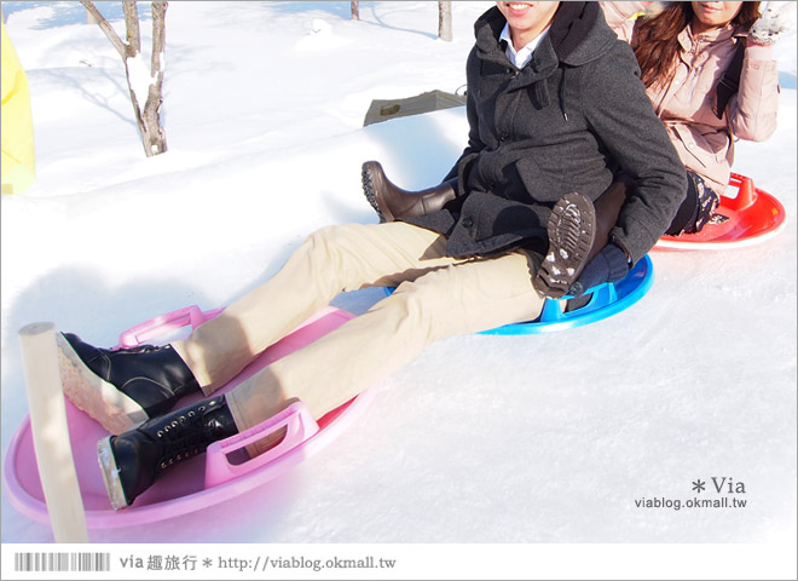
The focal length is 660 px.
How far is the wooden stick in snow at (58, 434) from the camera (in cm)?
86.6
